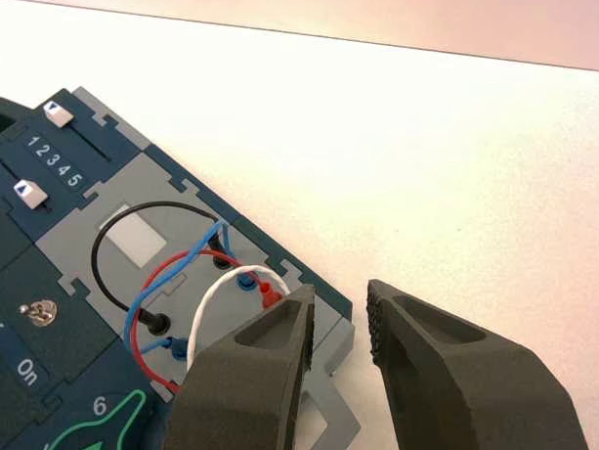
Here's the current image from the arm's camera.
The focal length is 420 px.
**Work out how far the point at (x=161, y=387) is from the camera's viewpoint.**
approximately 24.4 centimeters

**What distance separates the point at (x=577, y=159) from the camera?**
approximately 31.0 centimeters

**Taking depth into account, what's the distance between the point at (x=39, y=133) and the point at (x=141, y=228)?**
approximately 13.5 centimeters

